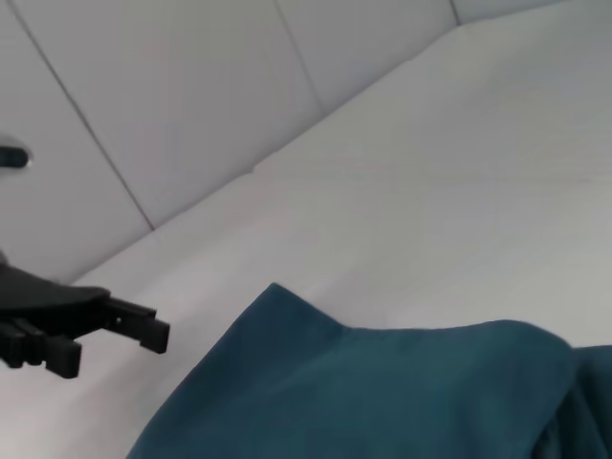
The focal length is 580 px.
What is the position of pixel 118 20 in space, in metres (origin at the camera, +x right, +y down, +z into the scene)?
(-0.272, -0.299, 0.825)

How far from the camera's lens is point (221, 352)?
0.479m

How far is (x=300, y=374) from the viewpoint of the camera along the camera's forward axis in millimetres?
410

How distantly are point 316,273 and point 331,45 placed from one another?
0.611 m

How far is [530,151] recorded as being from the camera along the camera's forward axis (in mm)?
573

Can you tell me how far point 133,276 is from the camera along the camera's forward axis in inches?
29.69

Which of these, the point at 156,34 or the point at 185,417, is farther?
the point at 156,34

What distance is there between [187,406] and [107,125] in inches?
21.21

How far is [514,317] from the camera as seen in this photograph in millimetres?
374

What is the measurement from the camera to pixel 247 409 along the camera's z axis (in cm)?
39.8

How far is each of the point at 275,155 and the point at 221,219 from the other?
20.8 centimetres

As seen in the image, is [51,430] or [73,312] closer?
[73,312]

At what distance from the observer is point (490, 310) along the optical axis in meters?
0.392

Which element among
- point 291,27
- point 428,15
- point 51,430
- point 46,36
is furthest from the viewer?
point 428,15

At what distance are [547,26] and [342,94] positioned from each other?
1.154 ft

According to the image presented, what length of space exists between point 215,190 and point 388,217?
437mm

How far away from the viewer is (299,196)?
0.746m

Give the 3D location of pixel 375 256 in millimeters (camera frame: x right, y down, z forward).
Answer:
(58, 22, 521)

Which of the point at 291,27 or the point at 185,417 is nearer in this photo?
the point at 185,417

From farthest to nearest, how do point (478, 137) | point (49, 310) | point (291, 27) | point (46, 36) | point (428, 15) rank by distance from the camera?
1. point (428, 15)
2. point (291, 27)
3. point (46, 36)
4. point (478, 137)
5. point (49, 310)

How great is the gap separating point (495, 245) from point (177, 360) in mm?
287

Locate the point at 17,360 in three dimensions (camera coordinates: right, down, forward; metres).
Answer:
(-0.188, 0.082, 0.375)

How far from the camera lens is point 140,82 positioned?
858 mm
